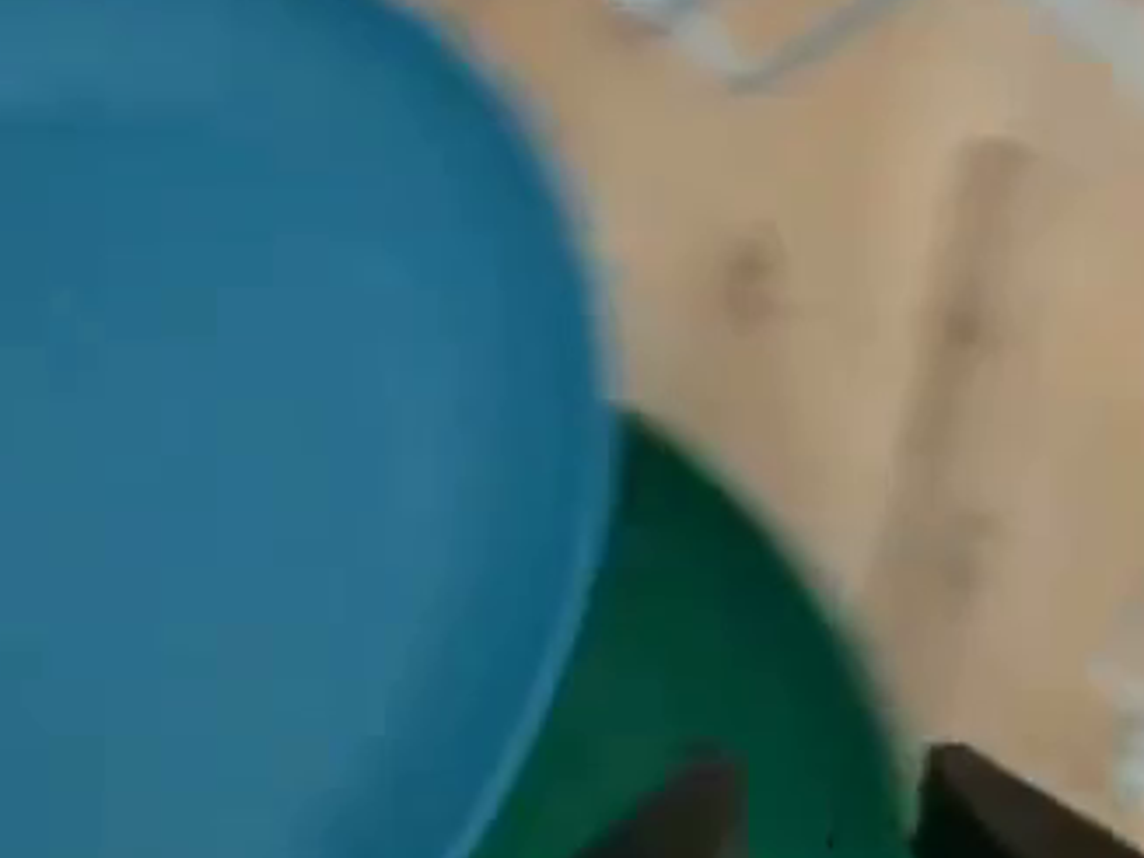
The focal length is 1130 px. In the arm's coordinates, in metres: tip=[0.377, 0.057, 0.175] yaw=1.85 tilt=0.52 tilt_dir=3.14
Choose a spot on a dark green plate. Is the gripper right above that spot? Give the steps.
Dark green plate: at (715, 667)
Spot straight below the gripper: (664, 756)
Gap right in the picture ≈ 0.013 m
Gap up in the picture ≈ 0.022 m
Picture right, in the arm's axes = (cos(yaw), sin(yaw)) = (cos(1.85), sin(1.85)) = (-0.276, 0.961)
Picture up, in the arm's axes = (-sin(yaw), cos(yaw)) = (-0.961, -0.276)
Move = gap right · picture right + gap up · picture up = 0.013 · (-0.276, 0.961) + 0.022 · (-0.961, -0.276) = (-0.025, 0.006) m
Goal = tip + move = (0.377, 0.057) + (-0.025, 0.006) = (0.352, 0.063) m
Distance to move = √((-0.025)² + 0.006²) = 0.026 m
Lined up (within 0.02 m)? 0.026 ≥ 0.02, so no
